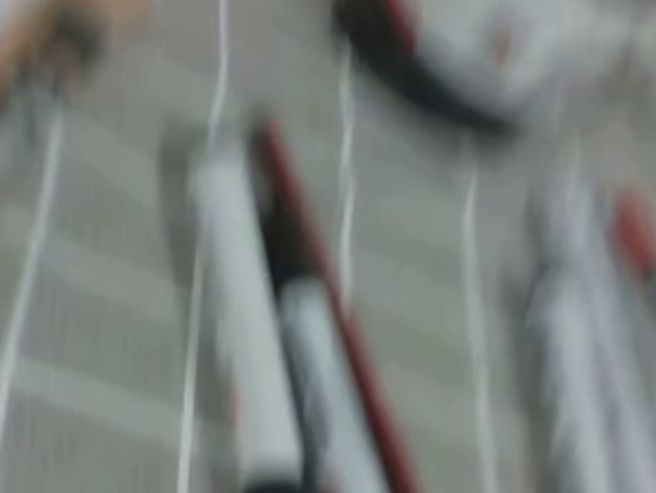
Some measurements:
**Question:** So which is further, the spot at pixel (633, 290) or the spot at pixel (129, 473)?
**Answer:** spot at pixel (633, 290)

**Question:** So which is further, the spot at pixel (24, 157) or the spot at pixel (610, 197)?
**Answer:** spot at pixel (610, 197)

**Question:** So which is further, the spot at pixel (461, 417) or the spot at pixel (262, 412)?
**Answer:** spot at pixel (461, 417)

**Question:** The spot at pixel (129, 428) is how far from the camera, in millimeters? Just the number.
**Answer:** 327

**Question:** The spot at pixel (461, 417) and the spot at pixel (24, 157): distance, in millimeters? Just the number.
**Answer:** 140

**Question:** Not the pixel distance, the real one: how far is the spot at pixel (633, 290) from the spot at pixel (129, 473), in millimeters? Just the number.
**Answer:** 220

**Question:** How far apart, point to point, are the spot at pixel (129, 428) and the spot at pixel (262, 412), in millimeters? Just the number.
**Answer:** 32

